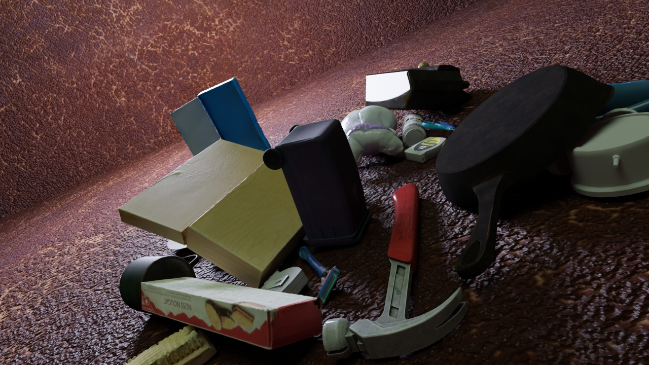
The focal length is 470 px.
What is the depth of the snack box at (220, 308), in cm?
54.7
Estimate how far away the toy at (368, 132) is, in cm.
92.3
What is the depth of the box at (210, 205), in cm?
73.4
